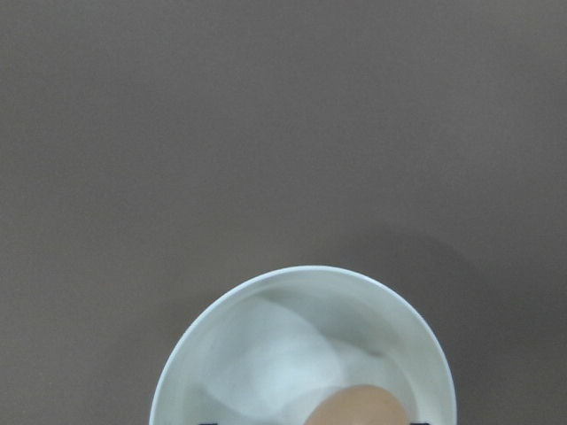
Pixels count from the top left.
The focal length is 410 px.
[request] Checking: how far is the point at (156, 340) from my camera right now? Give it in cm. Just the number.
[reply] 18.9
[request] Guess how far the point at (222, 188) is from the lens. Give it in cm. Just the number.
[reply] 19.9
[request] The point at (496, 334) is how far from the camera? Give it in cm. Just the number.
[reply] 21.7
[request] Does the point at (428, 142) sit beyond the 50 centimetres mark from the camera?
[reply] Nope.
